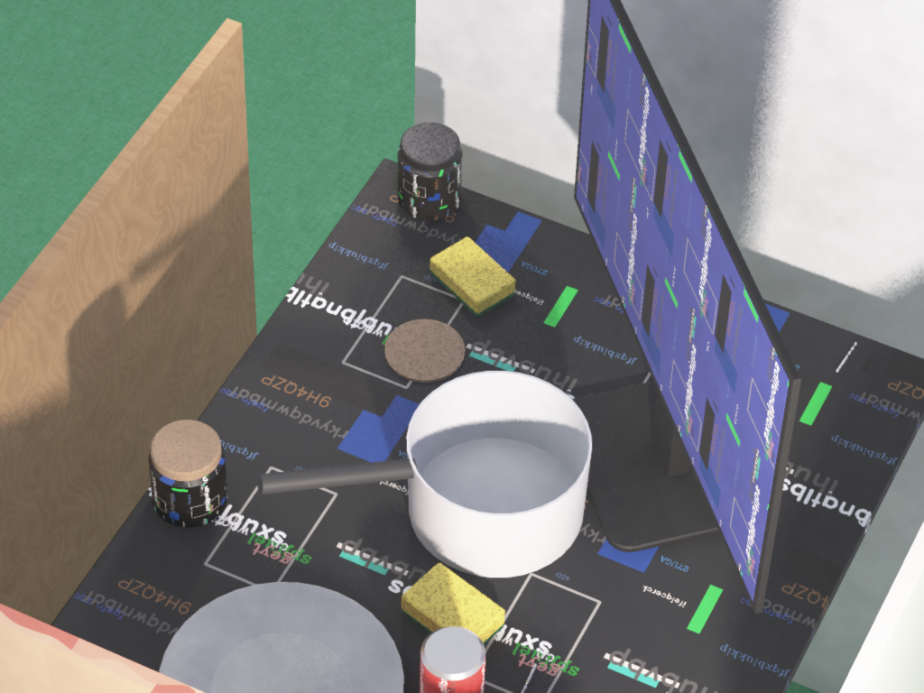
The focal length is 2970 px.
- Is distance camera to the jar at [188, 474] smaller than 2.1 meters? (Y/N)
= N.
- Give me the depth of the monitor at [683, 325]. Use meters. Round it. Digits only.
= 3.1
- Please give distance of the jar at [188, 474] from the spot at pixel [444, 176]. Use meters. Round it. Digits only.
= 0.5
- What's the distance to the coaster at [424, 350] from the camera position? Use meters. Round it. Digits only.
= 3.4
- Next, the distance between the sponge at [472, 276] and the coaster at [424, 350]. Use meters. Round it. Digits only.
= 0.1
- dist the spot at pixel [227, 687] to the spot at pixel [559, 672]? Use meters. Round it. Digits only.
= 0.3
